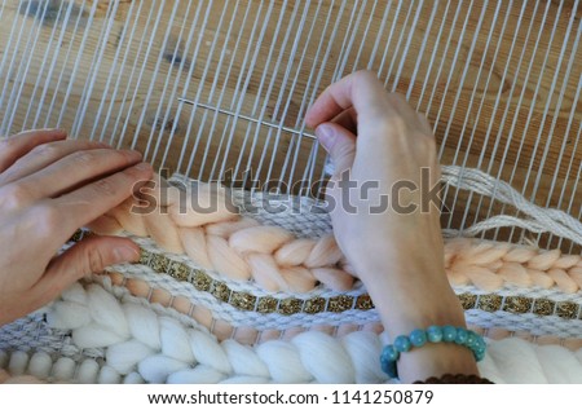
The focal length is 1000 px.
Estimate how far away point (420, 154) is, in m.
0.635
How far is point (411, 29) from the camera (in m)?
0.769
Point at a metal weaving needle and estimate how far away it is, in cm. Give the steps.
Position in the image: (248, 118)
Opposite edges: (177, 98), (316, 137)
Span in pixels = sqrt((316 - 177)^2 + (137 - 98)^2) = 144 px
Physical span: about 10.7 cm
Distance = focal length * physical span / span in pixels = 1000 * 10.7 / 144 = 74.3 cm
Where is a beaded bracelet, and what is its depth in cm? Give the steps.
Position in the image: (432, 338)
Opposite edges: (380, 355), (479, 335)
Span in pixels = sqrt((479 - 380)^2 + (355 - 335)^2) = 101 px
Physical span: about 5.9 cm
Distance = focal length * physical span / span in pixels = 1000 * 5.9 / 101 = 58.4 cm
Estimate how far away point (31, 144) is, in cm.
65.9
